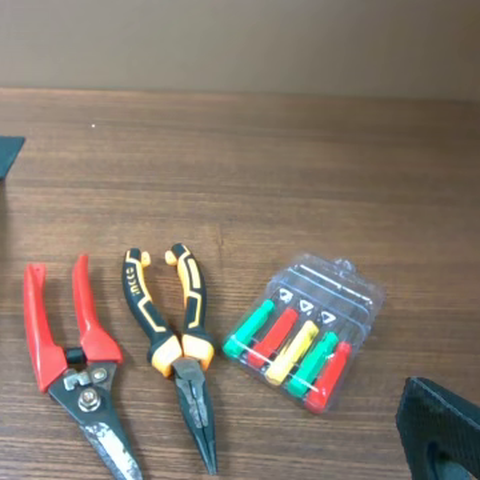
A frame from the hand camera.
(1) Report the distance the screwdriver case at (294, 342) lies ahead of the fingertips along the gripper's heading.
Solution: 154 millimetres
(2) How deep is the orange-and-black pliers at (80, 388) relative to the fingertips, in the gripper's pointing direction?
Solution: 114 millimetres
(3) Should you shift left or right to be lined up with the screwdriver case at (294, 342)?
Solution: Right
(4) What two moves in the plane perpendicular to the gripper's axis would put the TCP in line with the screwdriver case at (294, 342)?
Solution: 65 millimetres right; 105 millimetres down
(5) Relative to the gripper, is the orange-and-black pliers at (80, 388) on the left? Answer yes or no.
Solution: Yes
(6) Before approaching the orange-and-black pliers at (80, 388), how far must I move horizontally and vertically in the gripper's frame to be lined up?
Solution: 63 millimetres left; 107 millimetres down
